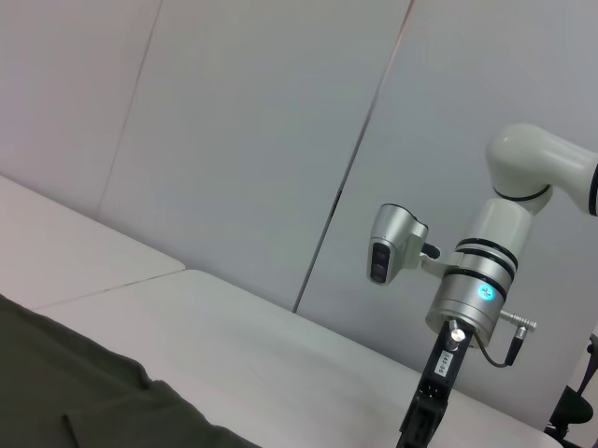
From where the picture was taken, the shirt at (84, 401) is about 465mm away.
From where the picture was taken, pixel (376, 293) is about 857mm away.
From where the picture was taken, pixel (115, 212) is about 980mm away.
From where the picture was taken, pixel (94, 427) is about 435mm away.
From where the picture was taken, pixel (28, 106) is about 1010mm away.
